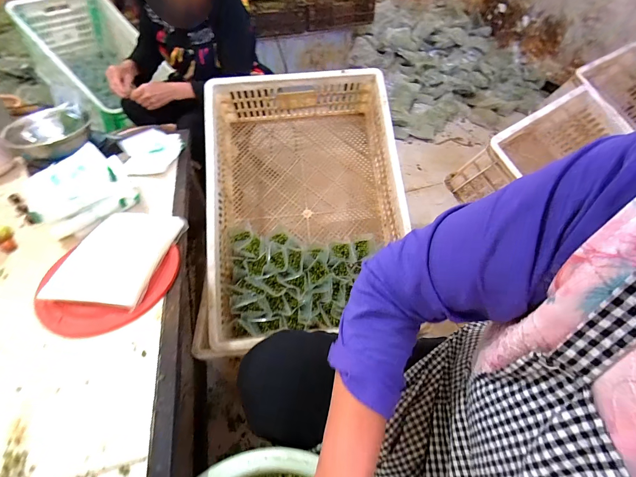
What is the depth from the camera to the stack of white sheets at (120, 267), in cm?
54.8
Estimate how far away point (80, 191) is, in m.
0.564
